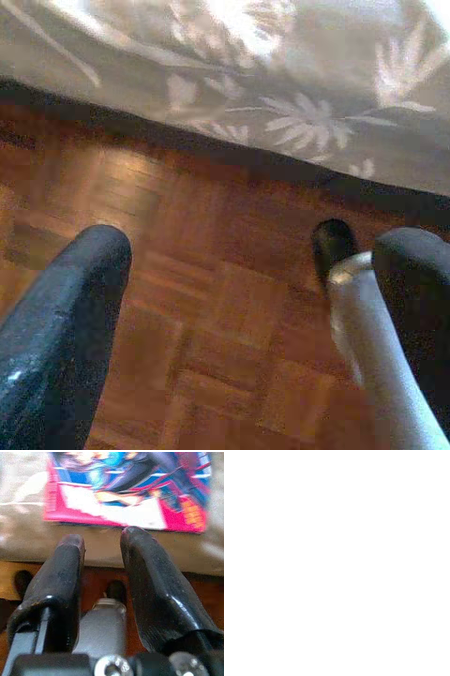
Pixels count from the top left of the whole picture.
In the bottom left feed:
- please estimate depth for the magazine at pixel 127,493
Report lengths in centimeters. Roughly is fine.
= 26
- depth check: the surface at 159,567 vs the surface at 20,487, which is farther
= surface at 20,487
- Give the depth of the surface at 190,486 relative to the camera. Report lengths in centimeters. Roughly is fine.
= 26
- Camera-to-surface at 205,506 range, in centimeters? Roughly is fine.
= 26
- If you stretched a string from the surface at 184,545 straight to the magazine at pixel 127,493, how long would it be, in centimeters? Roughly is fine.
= 11
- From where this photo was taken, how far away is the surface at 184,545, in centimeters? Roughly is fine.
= 27
